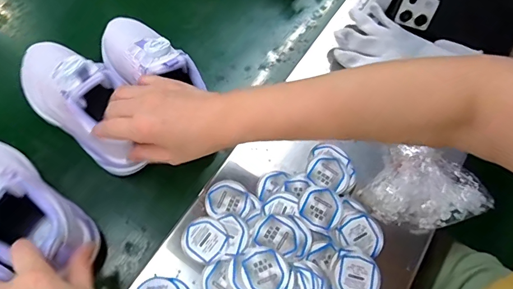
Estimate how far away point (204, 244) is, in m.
0.425
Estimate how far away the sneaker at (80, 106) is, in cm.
44.7
